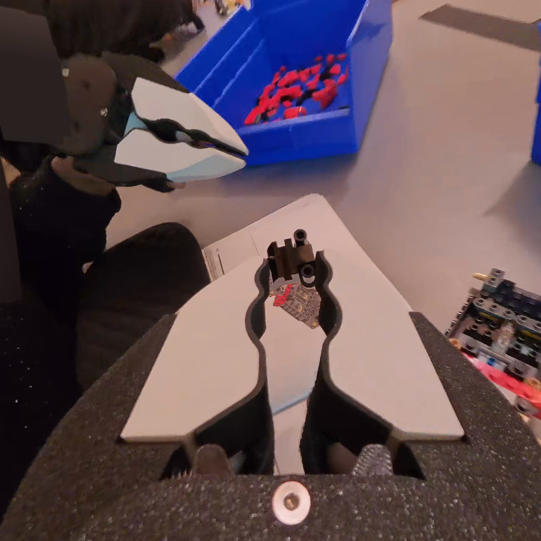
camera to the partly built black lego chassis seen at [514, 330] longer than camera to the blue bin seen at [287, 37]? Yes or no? no
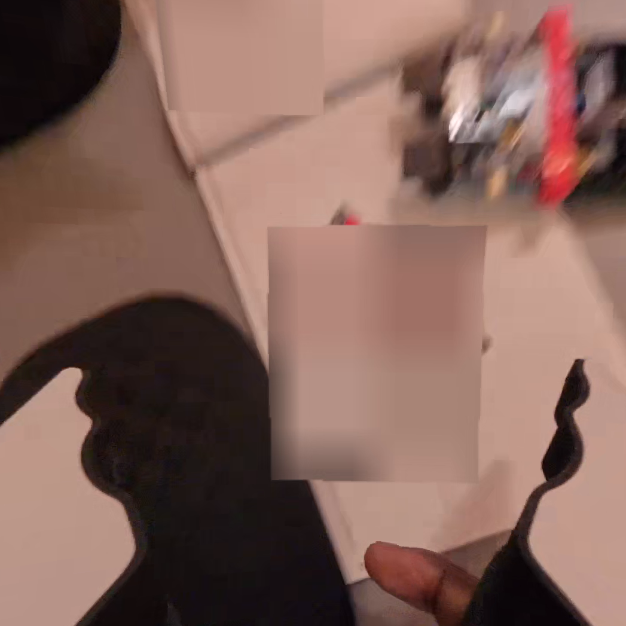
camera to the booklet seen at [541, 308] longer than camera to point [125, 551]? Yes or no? yes
